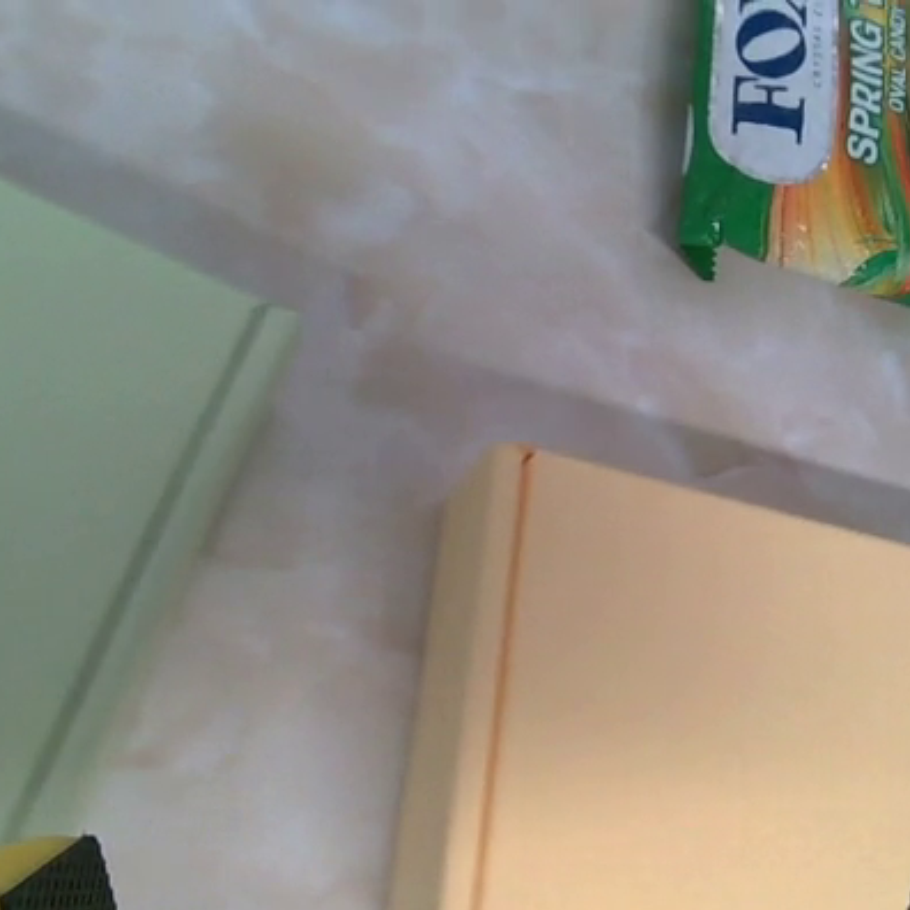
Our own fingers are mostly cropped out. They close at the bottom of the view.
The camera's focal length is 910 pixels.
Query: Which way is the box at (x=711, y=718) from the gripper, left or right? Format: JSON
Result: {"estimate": "right"}
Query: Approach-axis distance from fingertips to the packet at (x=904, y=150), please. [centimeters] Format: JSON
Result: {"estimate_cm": 20.6}
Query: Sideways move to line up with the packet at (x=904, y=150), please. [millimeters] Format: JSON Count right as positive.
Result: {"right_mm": 109}
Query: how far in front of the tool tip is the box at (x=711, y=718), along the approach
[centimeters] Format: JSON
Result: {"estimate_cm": 7.5}
